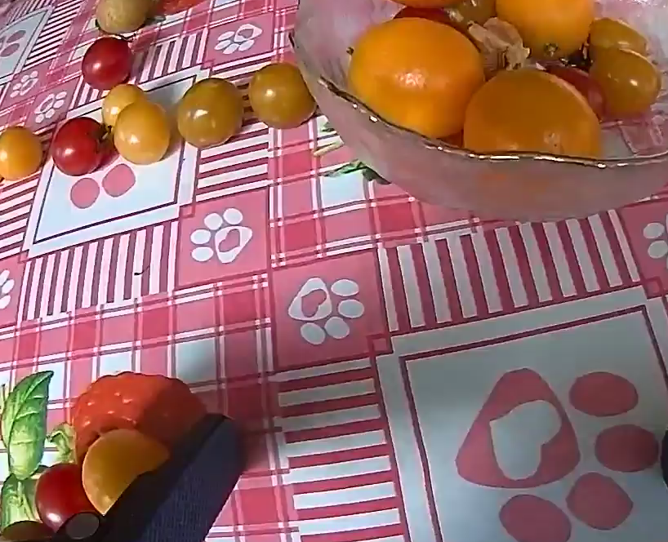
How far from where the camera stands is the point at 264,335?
122mm

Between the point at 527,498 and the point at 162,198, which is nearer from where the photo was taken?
the point at 527,498

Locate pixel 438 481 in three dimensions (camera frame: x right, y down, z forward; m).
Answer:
(0.020, 0.044, 0.098)

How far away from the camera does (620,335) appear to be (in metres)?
0.103

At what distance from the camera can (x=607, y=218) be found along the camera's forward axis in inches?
4.60

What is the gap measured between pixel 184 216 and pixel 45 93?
0.131 metres

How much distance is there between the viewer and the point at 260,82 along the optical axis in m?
0.144

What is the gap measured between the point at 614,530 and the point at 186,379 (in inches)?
4.15

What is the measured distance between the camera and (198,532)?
0.087 metres

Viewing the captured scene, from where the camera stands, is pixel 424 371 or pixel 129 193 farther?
pixel 129 193

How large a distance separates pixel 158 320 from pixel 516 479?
9.8 centimetres

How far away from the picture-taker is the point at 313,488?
0.103m

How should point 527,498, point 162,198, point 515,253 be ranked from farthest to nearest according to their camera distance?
point 162,198 > point 515,253 > point 527,498

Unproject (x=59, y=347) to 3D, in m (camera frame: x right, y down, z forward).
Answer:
(-0.084, 0.022, 0.135)

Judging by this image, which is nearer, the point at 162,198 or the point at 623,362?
the point at 623,362

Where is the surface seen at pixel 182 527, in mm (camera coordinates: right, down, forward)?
(-30, 46, 82)

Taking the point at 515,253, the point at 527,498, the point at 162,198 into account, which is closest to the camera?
the point at 527,498

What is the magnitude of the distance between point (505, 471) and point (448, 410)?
0.018 m

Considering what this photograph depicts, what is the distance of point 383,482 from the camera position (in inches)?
3.96

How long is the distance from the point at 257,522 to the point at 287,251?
0.221 ft

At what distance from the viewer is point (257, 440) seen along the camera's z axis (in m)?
0.111

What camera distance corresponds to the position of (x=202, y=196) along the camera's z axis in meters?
0.147
